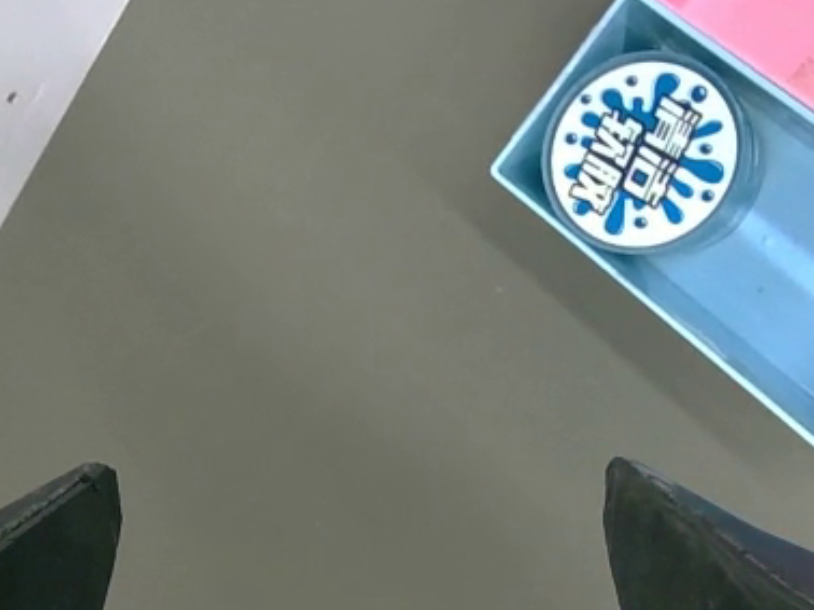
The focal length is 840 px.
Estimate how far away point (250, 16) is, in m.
0.418
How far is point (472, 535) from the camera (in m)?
0.386
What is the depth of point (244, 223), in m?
0.431
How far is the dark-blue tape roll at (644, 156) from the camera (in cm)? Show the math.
Real span: about 6.2 cm
Edges: (652, 52), (652, 251)
Span in the image = 251 - 52 = 199 px
Depth = focal length * real span / span in the image = 840 * 6.2 / 199 = 26.2 cm
